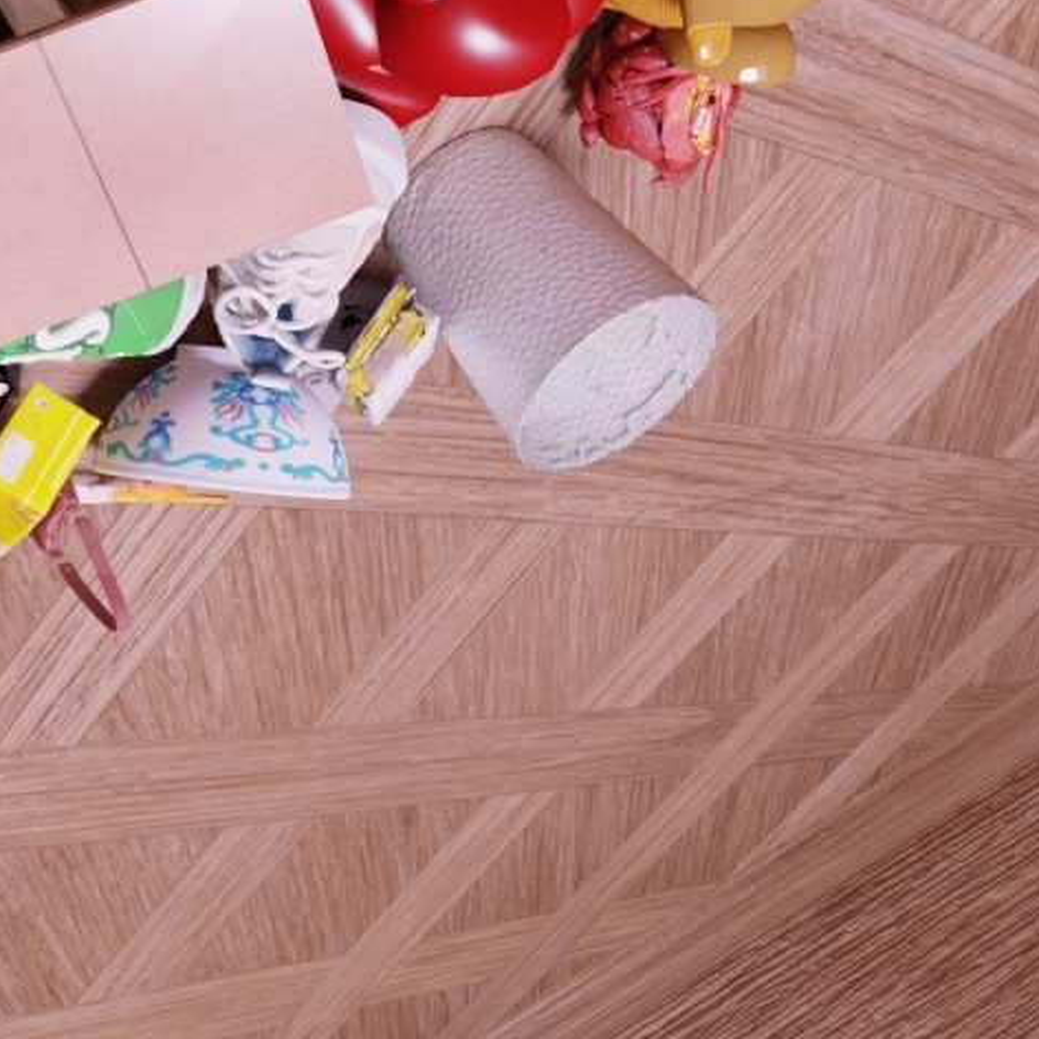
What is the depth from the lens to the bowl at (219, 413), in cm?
112.2
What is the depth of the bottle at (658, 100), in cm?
112.6
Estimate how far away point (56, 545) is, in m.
1.09
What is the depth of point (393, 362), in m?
1.11
